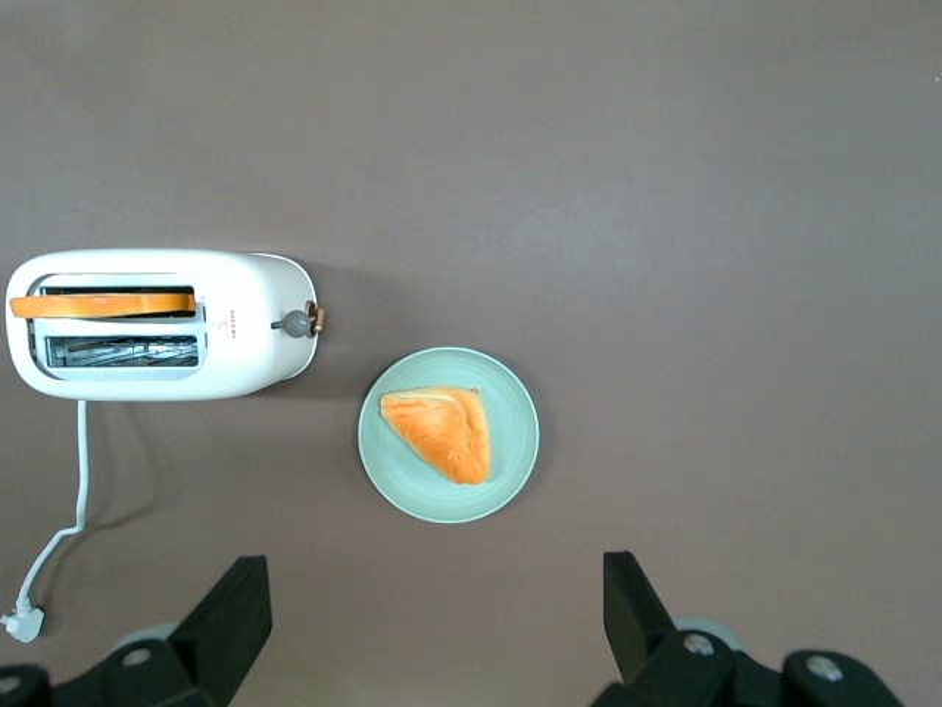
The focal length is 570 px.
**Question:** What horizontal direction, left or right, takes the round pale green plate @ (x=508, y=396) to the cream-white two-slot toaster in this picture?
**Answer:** left

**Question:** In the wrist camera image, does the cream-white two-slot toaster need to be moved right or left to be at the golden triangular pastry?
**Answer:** right

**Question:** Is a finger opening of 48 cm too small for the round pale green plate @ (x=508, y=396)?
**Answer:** nope

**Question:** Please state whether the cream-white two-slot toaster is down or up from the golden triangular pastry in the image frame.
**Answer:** up

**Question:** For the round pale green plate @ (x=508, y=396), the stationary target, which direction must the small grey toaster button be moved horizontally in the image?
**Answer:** right

